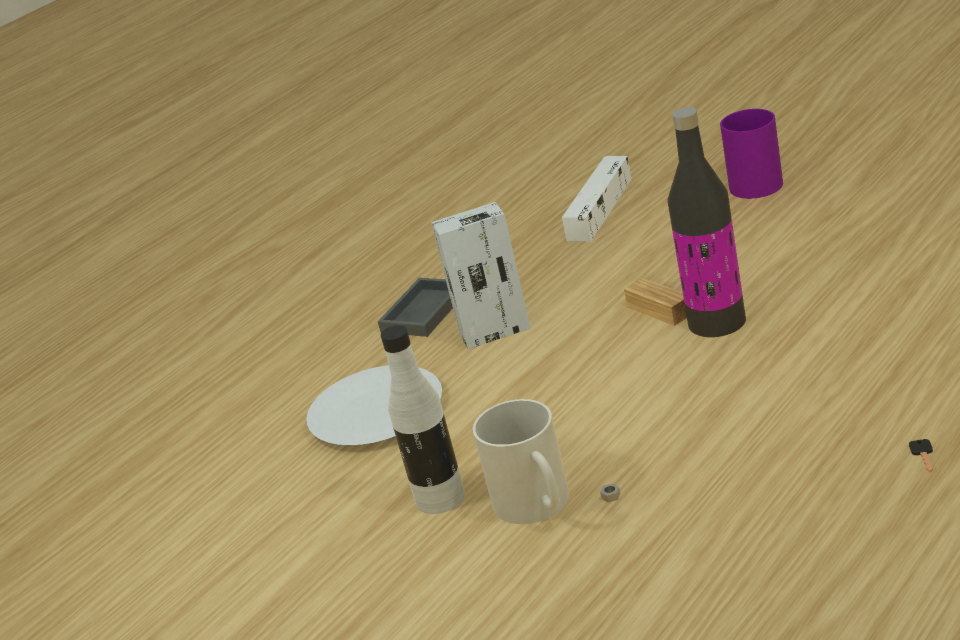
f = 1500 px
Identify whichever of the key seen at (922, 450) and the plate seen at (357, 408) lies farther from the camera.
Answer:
That's the plate.
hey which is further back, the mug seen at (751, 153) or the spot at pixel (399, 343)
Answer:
That's the mug seen at (751, 153).
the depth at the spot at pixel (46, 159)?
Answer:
It's roughly 10.0 feet from the lens.
